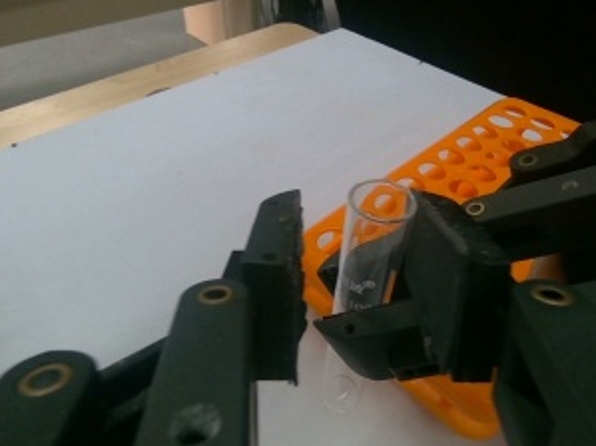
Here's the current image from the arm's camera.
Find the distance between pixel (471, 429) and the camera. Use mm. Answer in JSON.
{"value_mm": 185}
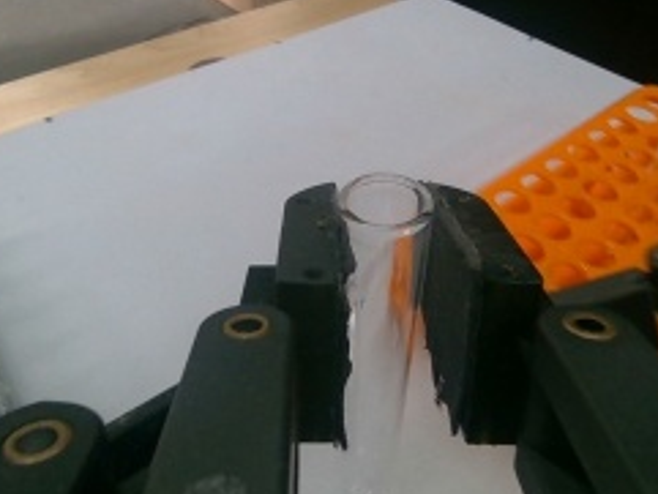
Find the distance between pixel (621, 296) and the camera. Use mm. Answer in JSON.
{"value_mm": 142}
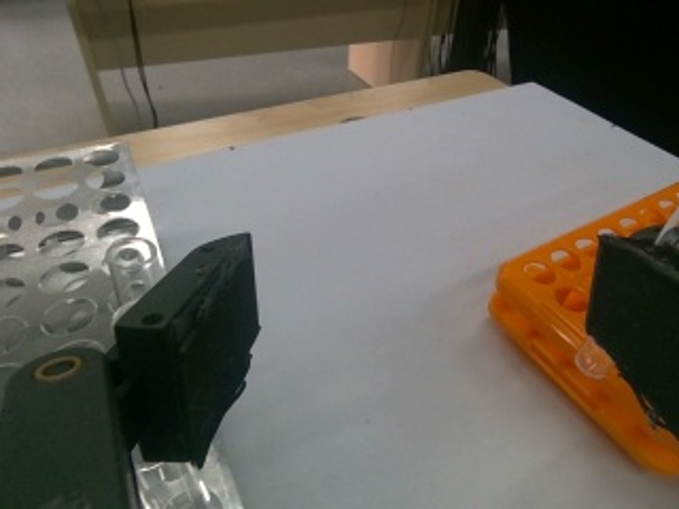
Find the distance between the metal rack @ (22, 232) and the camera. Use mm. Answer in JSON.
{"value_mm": 223}
